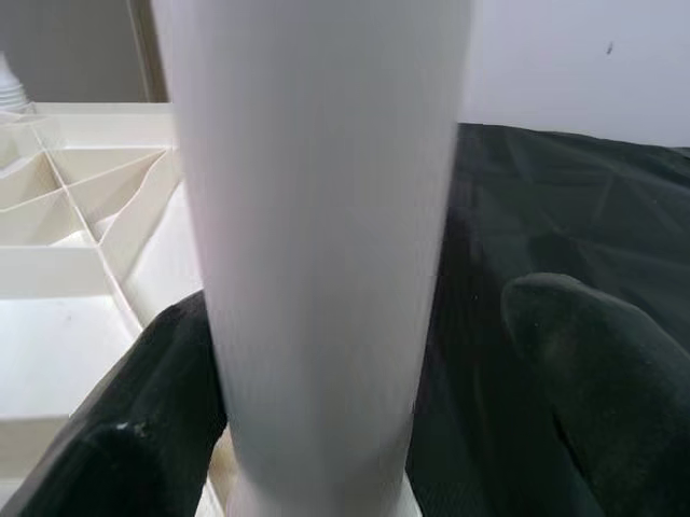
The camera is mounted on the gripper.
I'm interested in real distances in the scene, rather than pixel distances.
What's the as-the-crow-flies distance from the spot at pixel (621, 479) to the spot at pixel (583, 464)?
Roughly 0.007 m.

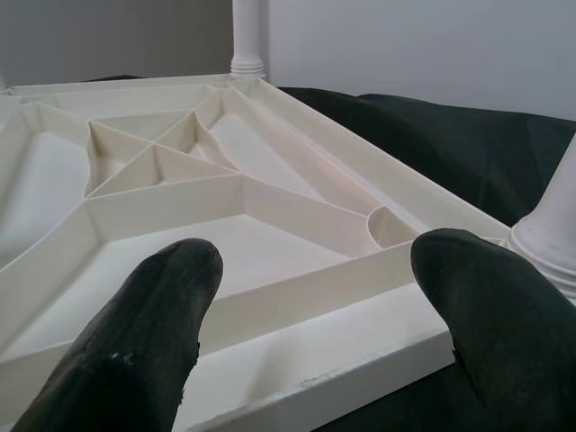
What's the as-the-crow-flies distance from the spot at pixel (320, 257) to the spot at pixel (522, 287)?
Roughly 0.149 m.

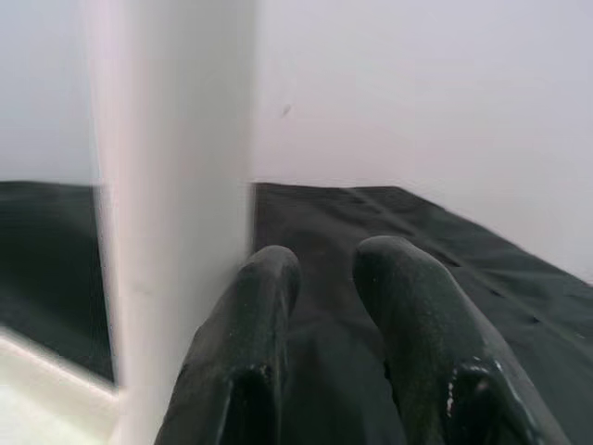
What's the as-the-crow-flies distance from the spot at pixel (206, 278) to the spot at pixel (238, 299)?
Roughly 0.025 m.

